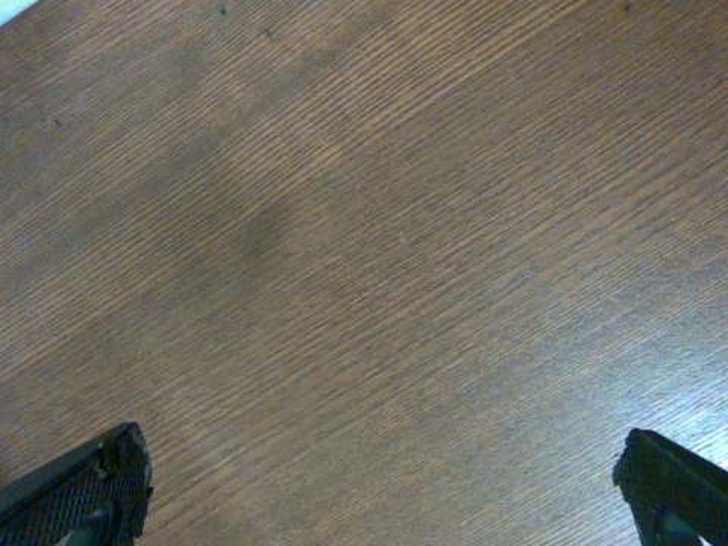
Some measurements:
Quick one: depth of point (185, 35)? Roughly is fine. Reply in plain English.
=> Looks like 0.24m.
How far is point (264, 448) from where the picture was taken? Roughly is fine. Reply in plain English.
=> Approximately 0.23m.
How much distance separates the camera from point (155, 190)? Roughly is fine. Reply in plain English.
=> It's roughly 0.24m from the lens.
